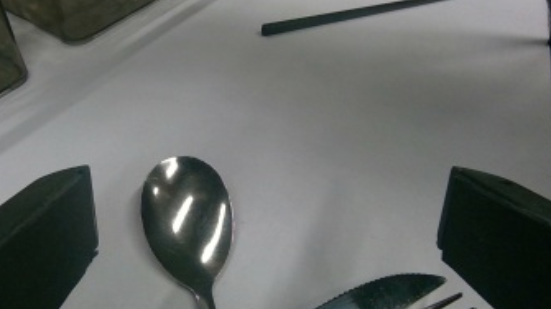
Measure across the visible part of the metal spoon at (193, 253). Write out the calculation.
Real size ≈ 2.8 cm
Opposite edges: (153, 253), (227, 253)
Size in pixels = 227 − 153 = 74 px
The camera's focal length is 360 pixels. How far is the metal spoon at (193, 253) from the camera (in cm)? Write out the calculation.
Depth = focal length × real size / size in pixels = 360 × 2.8 / 74 = 13.6 cm
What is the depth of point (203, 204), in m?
0.141
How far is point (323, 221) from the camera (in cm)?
15.4
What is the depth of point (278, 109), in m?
0.197
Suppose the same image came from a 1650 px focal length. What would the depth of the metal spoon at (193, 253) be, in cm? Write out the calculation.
Depth = focal length × real size / size in pixels = 1650 × 2.8 / 74 = 62.4 cm
